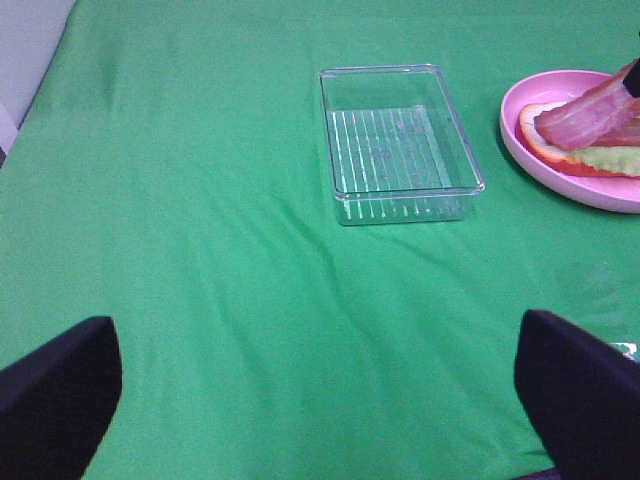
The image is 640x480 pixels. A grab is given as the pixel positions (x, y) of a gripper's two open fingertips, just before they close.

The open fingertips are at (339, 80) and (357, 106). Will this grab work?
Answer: Yes

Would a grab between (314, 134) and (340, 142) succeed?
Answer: Yes

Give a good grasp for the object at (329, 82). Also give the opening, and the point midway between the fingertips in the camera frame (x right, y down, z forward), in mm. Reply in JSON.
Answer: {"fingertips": [[430, 153], [476, 150]], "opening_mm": 49, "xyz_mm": [138, -67, 504]}

